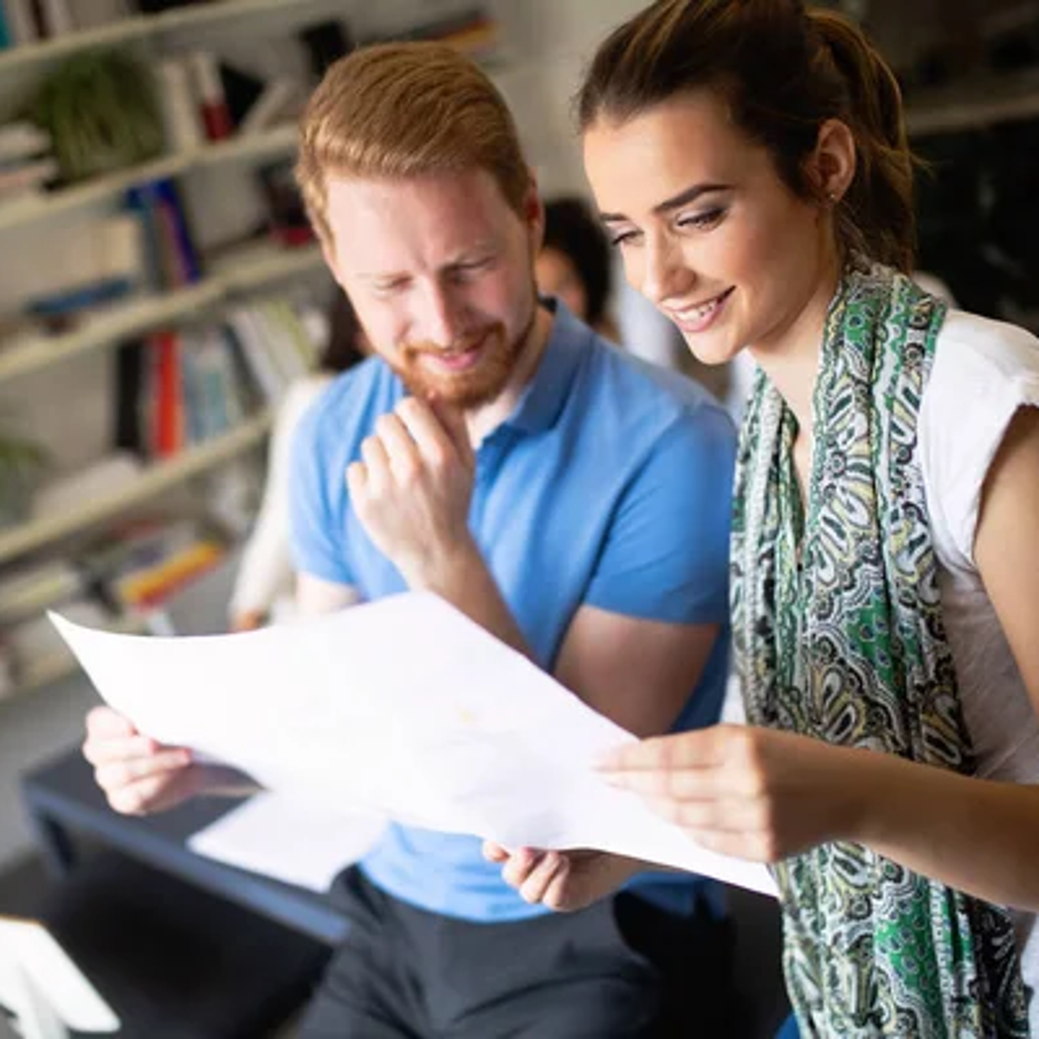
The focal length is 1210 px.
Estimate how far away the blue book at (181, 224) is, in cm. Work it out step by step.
Endpoints: (162, 179), (196, 280)
True size ≈ 27.2 cm
Size in pixels = √((196 − 162)² + (280 − 179)²) = 107 px
Distance = focal length × true size ÷ size in pixels = 1210 × 27.2 ÷ 107 = 307.6 cm
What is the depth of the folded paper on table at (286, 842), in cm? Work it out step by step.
Endpoints: (188, 847), (383, 824)
True size ≈ 25.6 cm
Size in pixels = √((383 − 188)² + (847 − 824)²) = 196 px
Distance = focal length × true size ÷ size in pixels = 1210 × 25.6 ÷ 196 = 158.0 cm
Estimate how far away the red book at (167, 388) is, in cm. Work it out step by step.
Endpoints: (167, 331), (167, 457)
True size ≈ 32.4 cm
Size in pixels = 457 − 331 = 126 px
Distance = focal length × true size ÷ size in pixels = 1210 × 32.4 ÷ 126 = 311.1 cm
